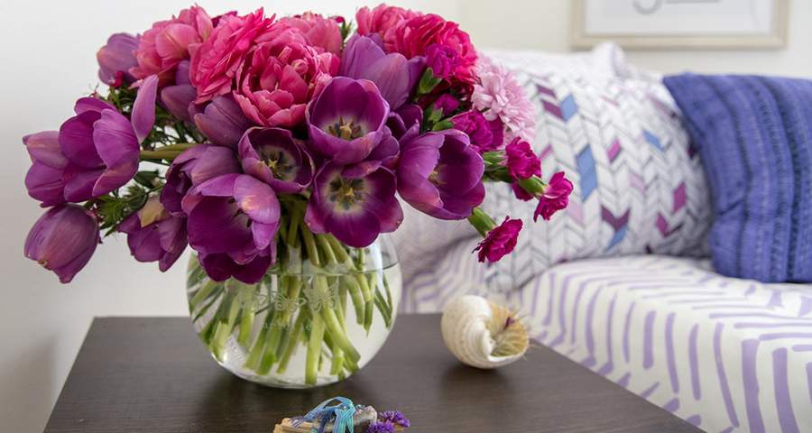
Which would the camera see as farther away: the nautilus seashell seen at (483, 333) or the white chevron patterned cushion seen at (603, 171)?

The white chevron patterned cushion

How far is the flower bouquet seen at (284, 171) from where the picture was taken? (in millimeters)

About 812 mm

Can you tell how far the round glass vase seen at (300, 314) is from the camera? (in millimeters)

About 902 mm

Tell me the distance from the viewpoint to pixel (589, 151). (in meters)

About 1.441 m

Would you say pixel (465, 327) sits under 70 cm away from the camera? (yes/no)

No

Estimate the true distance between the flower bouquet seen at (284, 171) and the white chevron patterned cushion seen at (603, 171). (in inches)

About 28.0 in

